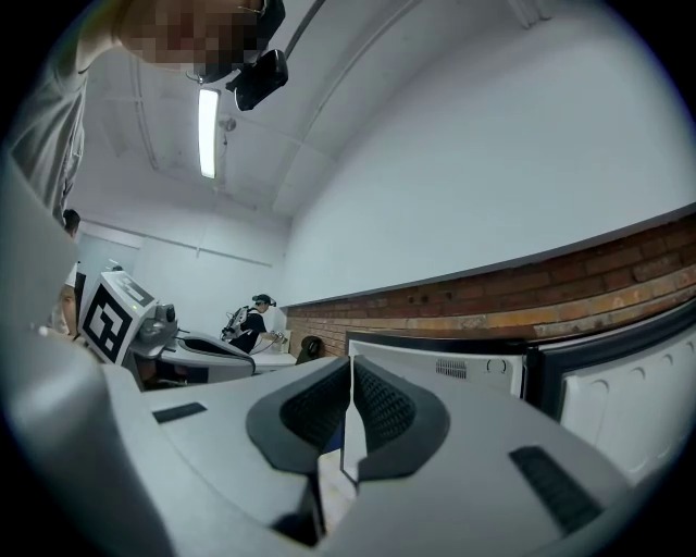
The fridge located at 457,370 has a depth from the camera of 1 ft.
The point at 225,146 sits 5 ft from the camera.
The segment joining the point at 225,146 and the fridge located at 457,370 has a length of 10 ft.
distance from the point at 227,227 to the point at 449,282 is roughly 11 ft
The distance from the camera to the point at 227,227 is 8 ft.
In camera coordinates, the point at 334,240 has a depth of 4 ft.
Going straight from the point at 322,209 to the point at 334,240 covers 2 ft.
